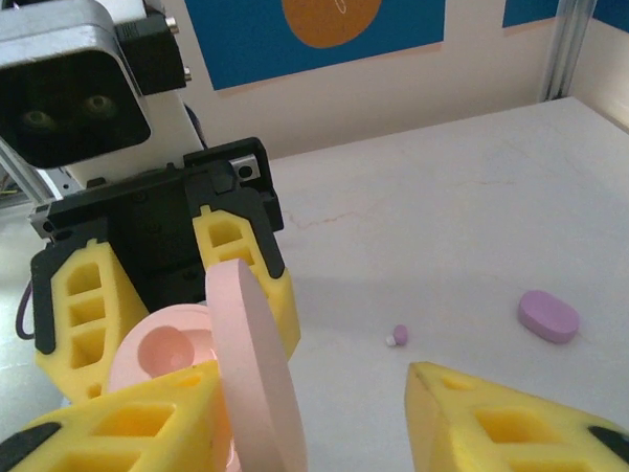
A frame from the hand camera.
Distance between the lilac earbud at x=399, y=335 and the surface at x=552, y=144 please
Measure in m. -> 0.452 m.
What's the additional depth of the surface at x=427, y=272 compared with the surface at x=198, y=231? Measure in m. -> 0.373 m.
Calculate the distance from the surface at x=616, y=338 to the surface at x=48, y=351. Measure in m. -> 0.495 m.
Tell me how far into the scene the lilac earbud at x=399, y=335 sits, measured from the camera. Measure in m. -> 0.448 m.
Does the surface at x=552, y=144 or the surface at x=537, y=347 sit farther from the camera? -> The surface at x=552, y=144.
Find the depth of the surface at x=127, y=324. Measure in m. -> 0.134 m.
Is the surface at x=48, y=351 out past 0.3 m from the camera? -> No.
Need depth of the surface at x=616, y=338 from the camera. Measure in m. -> 0.418 m.
